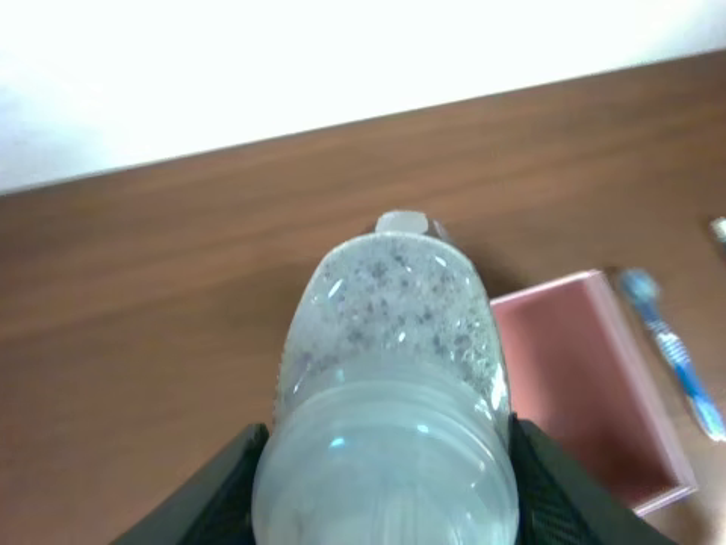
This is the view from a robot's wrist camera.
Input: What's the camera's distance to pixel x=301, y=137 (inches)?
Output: 22.0 in
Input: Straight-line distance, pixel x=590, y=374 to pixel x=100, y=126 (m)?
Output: 0.533 m
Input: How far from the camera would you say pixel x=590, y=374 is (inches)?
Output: 19.2 in
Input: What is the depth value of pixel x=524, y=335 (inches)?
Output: 19.5 in
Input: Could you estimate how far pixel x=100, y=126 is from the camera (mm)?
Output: 470 mm
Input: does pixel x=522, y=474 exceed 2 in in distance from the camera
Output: yes
